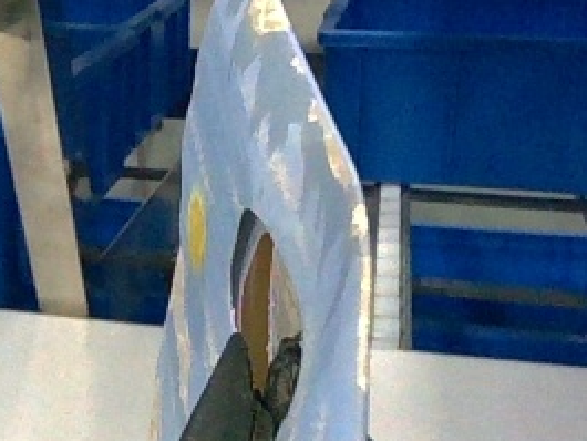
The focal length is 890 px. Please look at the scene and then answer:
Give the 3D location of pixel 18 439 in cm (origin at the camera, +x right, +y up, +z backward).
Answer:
(-16.8, -13.5, -53.9)

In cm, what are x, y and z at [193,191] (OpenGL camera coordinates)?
(-1.6, 0.5, -14.3)

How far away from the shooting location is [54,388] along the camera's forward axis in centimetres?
57.2

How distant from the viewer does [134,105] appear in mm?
1000

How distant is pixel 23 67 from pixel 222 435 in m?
0.469

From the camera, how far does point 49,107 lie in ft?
1.723

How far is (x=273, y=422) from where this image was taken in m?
0.083

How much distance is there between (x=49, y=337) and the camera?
0.608 meters

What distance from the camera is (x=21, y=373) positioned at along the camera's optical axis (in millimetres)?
582

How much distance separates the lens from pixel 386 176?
99.6 centimetres

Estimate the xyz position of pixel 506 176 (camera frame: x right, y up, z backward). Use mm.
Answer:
(223, 48, -976)

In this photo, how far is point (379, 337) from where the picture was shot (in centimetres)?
72.1

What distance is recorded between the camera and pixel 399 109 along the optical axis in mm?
958
